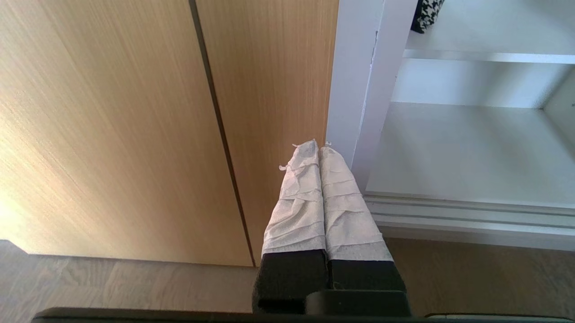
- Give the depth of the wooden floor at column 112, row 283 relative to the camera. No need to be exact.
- roughly 78 cm
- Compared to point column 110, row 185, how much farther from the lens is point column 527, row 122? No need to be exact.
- roughly 50 cm
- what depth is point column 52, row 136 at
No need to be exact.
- roughly 48 cm
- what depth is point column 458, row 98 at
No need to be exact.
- roughly 113 cm
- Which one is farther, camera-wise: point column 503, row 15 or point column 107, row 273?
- point column 107, row 273
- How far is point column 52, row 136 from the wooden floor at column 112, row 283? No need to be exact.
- roughly 49 cm
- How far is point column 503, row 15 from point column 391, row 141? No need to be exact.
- roughly 47 cm
